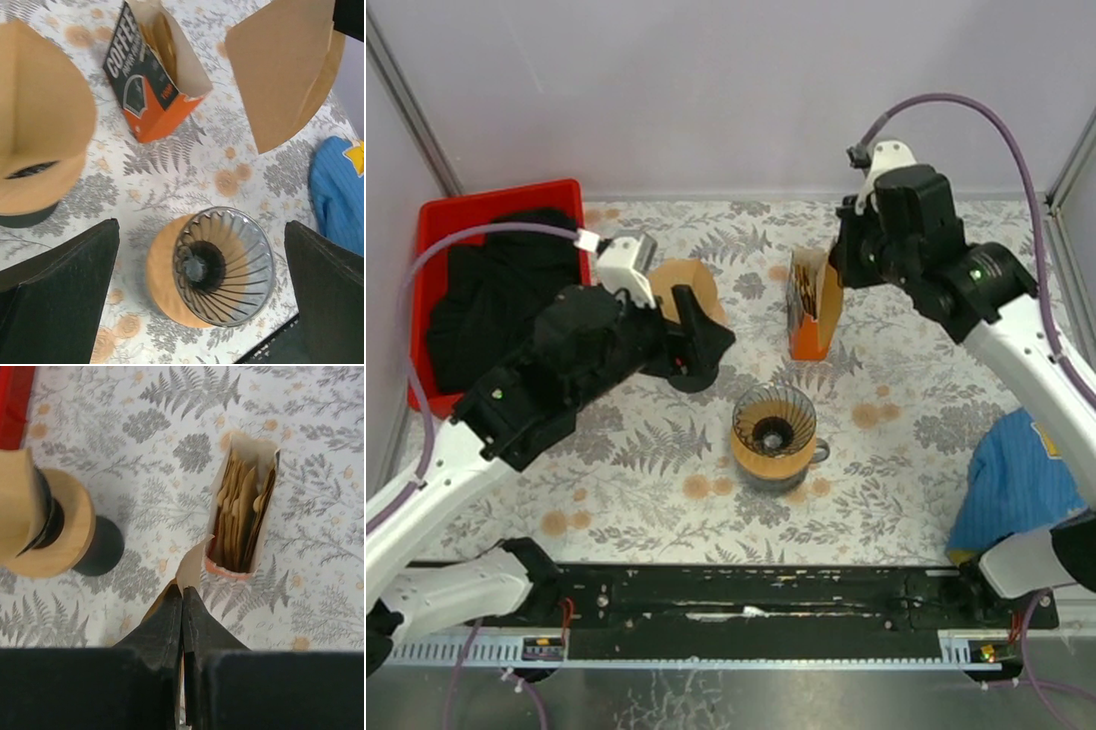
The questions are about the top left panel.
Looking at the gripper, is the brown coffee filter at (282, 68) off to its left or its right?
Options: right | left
right
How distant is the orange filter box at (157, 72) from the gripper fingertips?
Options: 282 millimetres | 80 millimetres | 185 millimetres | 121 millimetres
282 millimetres
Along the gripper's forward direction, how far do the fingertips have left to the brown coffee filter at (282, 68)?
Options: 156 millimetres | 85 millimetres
156 millimetres
